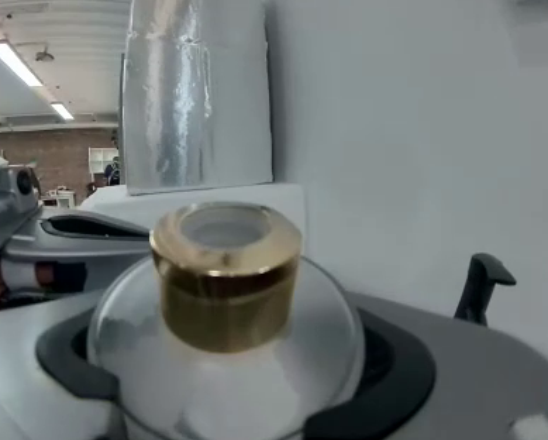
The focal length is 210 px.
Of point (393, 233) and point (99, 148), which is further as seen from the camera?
point (99, 148)

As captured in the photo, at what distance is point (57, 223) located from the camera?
95 millimetres

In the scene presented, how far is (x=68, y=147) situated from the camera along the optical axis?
10.232ft

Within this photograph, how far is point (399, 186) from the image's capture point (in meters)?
0.37

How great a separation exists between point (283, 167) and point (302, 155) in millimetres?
69

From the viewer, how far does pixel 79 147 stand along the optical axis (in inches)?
128.59

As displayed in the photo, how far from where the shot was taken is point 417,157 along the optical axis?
13.20 inches

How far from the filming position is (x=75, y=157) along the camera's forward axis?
10.733 ft

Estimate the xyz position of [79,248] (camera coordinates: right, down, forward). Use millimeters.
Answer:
(-98, 19, 82)

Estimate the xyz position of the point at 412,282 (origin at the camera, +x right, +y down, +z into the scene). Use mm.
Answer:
(256, 119, 374)

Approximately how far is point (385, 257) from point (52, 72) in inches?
158.09

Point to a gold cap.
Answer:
(224,272)

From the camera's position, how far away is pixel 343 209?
0.47m

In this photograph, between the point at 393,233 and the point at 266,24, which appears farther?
the point at 266,24

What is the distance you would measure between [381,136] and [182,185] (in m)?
0.40

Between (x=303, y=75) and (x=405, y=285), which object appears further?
(x=303, y=75)

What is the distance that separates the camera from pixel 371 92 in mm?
364

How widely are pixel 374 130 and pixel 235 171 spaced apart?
30.2cm
